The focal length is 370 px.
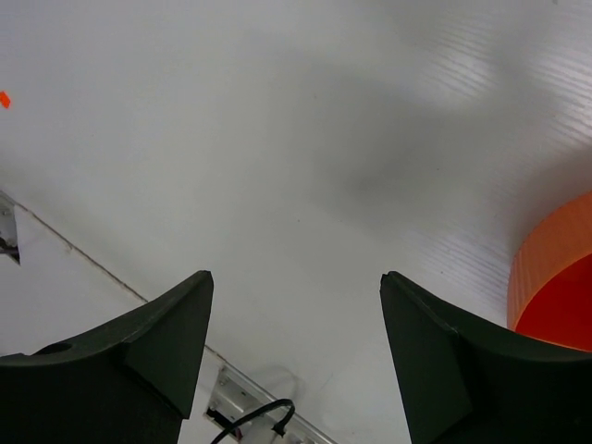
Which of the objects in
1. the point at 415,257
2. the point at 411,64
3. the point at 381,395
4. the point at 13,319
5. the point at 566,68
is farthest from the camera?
the point at 13,319

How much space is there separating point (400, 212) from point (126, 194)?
1.049ft

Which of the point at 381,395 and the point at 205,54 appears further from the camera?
the point at 381,395

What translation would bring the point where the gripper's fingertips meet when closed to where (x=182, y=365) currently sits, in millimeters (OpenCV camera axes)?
(-34, 21, -38)

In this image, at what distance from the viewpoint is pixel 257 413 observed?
388 millimetres

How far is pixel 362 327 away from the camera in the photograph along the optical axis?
1.129 ft

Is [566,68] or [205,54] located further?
[205,54]

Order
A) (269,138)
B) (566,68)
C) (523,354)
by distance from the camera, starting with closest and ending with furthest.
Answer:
(523,354) → (566,68) → (269,138)

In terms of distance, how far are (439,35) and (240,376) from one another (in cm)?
41.7

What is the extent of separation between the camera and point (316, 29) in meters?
0.263

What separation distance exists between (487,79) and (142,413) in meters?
0.251

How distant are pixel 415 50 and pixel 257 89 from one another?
0.129m

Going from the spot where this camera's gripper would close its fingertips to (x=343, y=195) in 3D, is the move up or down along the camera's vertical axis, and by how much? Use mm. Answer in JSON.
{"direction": "up", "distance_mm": 47}

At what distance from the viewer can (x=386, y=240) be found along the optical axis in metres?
0.300

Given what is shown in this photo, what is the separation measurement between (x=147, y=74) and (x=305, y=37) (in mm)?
171

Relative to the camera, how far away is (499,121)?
0.233 metres

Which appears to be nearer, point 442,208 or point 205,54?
point 442,208

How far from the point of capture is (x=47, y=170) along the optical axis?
485 millimetres

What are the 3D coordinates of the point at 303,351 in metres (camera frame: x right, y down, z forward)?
(0.001, 0.135, 0.392)

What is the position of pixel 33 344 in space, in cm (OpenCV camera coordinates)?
(-53.9, 23.7, 72.2)

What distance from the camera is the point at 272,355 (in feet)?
1.366

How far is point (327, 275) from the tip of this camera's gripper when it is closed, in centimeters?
19.4

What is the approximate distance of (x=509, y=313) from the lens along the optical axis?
0.673 ft

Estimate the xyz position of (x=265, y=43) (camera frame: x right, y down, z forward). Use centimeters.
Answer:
(-3.0, -14.3, 28.4)

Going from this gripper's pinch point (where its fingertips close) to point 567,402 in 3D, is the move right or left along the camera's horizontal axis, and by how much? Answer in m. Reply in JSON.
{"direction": "right", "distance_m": 0.040}

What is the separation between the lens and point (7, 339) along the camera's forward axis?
0.774m

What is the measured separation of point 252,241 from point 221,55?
0.172m
